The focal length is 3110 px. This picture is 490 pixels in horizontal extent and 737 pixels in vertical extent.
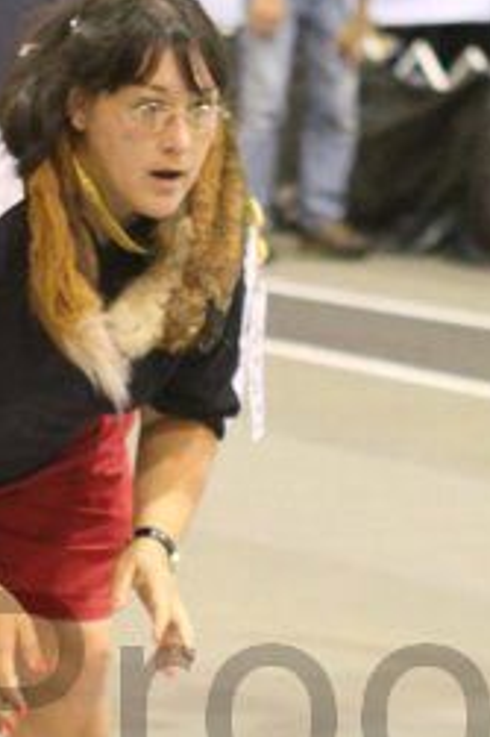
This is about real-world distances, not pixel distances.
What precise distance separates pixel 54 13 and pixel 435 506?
142 inches

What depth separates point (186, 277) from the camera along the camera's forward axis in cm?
335

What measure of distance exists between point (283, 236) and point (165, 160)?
24.2ft

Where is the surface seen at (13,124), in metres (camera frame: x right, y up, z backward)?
(-0.24, 0.26, -3.28)

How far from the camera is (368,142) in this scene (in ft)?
34.6

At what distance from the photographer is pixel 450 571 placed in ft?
20.5

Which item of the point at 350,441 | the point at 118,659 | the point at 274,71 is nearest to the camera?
the point at 118,659

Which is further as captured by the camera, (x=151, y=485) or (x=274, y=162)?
(x=274, y=162)

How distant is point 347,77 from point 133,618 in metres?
4.59

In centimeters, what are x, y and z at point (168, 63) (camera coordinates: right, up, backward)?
(-8, 32, -321)

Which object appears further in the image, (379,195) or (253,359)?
(379,195)

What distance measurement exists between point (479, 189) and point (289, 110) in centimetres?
93

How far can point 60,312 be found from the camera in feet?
10.7

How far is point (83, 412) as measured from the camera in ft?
11.3

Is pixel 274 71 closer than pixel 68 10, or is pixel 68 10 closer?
pixel 68 10

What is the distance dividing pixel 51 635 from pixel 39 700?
0.27ft

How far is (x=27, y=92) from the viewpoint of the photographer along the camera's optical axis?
3.28 meters

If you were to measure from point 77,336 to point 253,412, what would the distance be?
517mm

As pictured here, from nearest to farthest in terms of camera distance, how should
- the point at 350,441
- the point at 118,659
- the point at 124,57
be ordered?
1. the point at 124,57
2. the point at 118,659
3. the point at 350,441

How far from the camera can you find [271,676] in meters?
5.48

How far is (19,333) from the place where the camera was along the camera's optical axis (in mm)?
3354

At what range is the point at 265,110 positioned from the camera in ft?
33.4

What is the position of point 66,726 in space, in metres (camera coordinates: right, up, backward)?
(-0.21, -0.42, -3.64)
